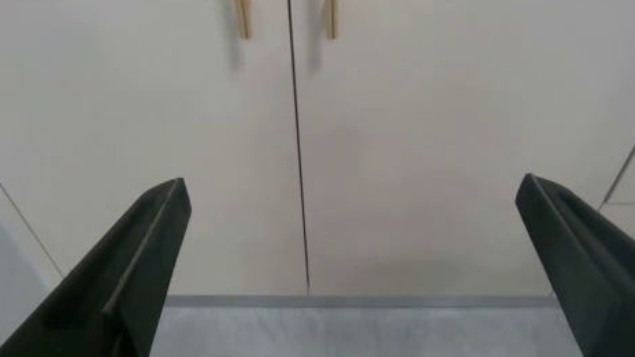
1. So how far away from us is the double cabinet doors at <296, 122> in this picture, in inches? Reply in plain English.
The double cabinet doors at <296, 122> sits 19.3 inches from the camera.
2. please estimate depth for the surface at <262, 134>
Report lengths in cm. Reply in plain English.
From the lens, the surface at <262, 134> is about 49.8 centimetres away.
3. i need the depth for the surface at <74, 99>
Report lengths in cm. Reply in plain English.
The estimated depth of the surface at <74, 99> from the camera is 47.7 centimetres.
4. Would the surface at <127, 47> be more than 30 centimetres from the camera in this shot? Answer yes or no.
Yes.
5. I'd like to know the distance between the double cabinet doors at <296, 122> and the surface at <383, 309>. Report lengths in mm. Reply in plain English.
Straight-line distance, the double cabinet doors at <296, 122> to the surface at <383, 309>: 451 millimetres.
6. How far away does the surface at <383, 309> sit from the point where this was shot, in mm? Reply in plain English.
The camera is separated from the surface at <383, 309> by 795 millimetres.
